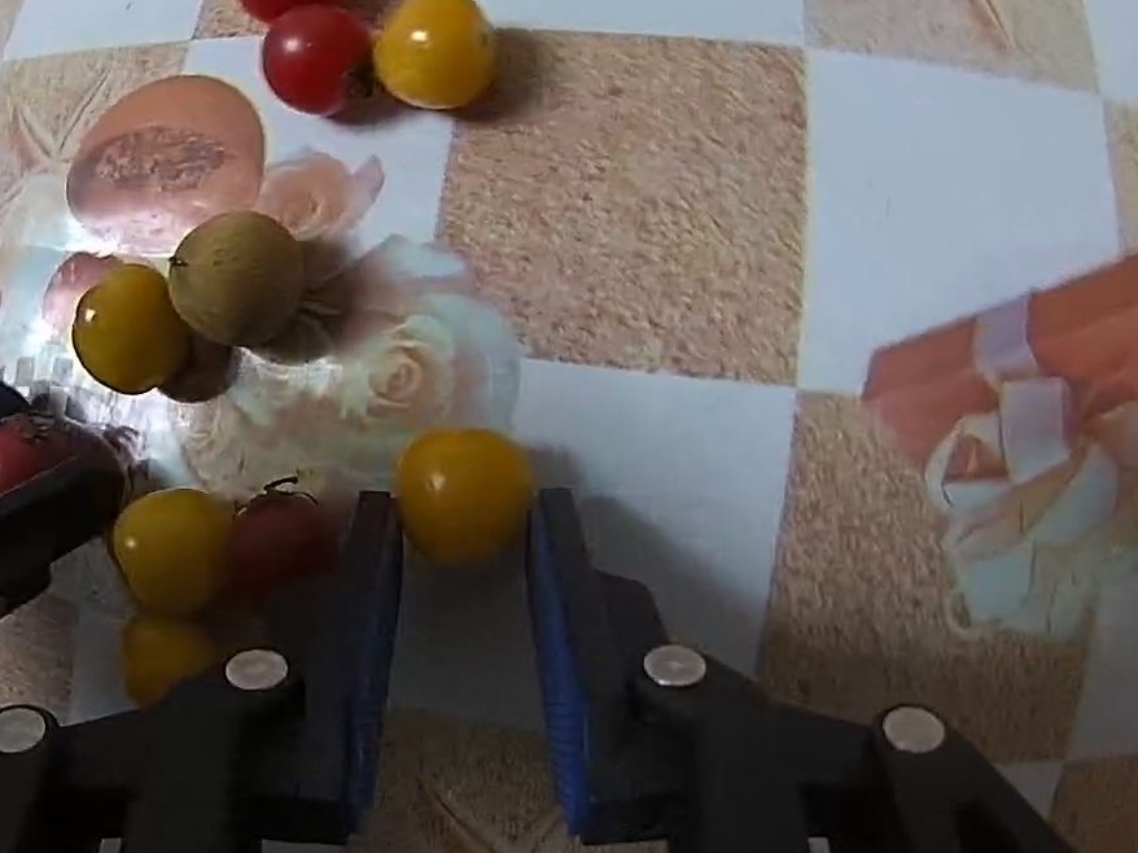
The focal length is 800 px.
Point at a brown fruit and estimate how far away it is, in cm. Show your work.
Pixel: (236, 271)
Endpoints: (169, 279), (305, 279)
Size in pixels = 305 - 169 = 136 px
Physical size ≈ 2.4 cm
Distance from the camera = focal length * physical size / size in pixels = 800 * 2.4 / 136 = 14.1 cm
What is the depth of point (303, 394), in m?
0.144
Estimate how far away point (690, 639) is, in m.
0.119
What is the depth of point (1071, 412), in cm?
10.9
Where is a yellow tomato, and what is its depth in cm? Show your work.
Pixel: (460, 482)
Endpoints: (395, 497), (532, 497)
Size in pixels = 532 - 395 = 137 px
Physical size ≈ 2.1 cm
Distance from the camera = focal length * physical size / size in pixels = 800 * 2.1 / 137 = 12.3 cm
